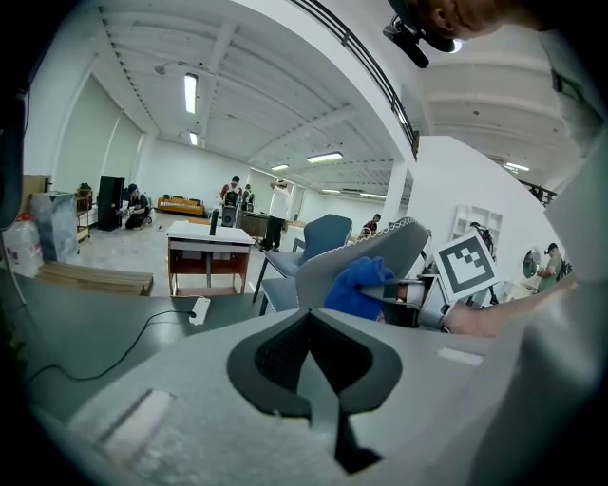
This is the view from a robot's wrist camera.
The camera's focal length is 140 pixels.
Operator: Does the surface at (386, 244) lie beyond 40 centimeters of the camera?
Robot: No.
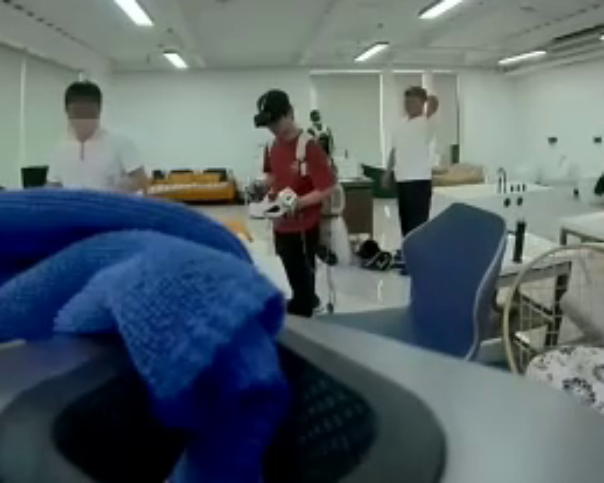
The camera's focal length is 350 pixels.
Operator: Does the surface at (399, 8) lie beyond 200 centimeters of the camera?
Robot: Yes.
